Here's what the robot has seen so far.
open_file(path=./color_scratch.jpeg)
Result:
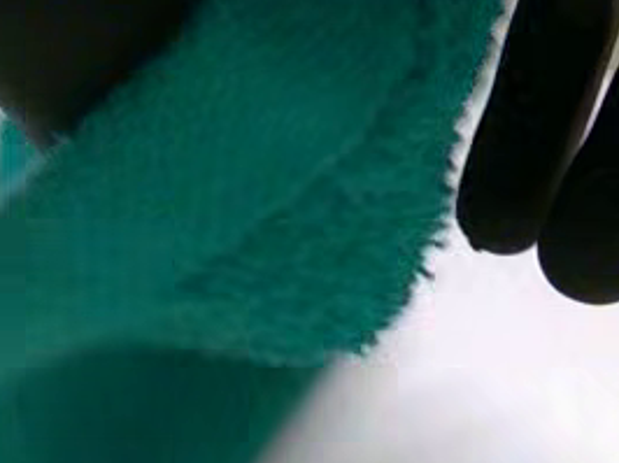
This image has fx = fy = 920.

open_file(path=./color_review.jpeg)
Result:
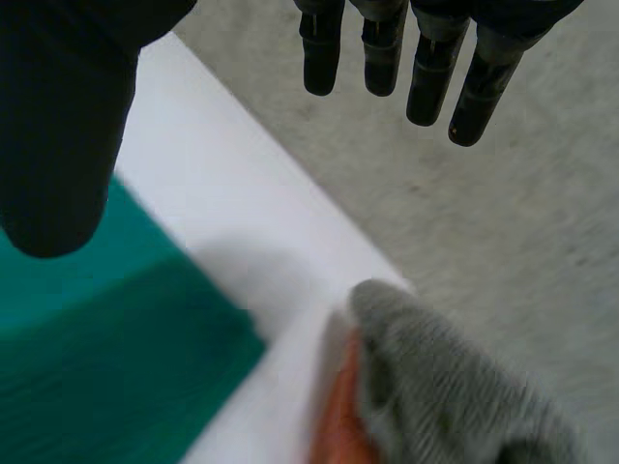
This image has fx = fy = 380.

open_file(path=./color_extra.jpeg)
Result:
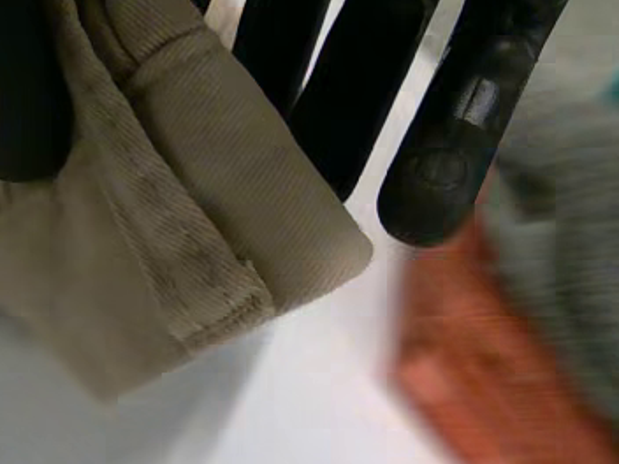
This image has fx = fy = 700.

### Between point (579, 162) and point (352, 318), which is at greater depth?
point (352, 318)

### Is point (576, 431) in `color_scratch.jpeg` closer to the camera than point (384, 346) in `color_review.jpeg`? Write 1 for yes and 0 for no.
0

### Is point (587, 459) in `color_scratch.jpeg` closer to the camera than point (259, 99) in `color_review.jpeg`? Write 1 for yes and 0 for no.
1

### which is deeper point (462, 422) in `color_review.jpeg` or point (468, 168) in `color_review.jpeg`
point (468, 168) in `color_review.jpeg`

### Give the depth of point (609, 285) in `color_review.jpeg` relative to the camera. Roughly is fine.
~0.53 m

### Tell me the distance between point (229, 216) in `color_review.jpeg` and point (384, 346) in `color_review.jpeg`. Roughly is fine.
~0.20 m

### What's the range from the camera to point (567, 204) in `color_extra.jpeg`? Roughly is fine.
~0.21 m

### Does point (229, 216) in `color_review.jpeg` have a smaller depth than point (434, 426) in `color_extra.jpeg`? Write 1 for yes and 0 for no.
0

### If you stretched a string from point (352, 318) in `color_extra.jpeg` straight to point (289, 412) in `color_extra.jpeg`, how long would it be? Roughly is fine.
~0.06 m

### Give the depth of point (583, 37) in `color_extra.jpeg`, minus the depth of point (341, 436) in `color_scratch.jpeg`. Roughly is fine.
0.32 m

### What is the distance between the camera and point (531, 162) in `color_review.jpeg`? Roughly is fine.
~0.52 m

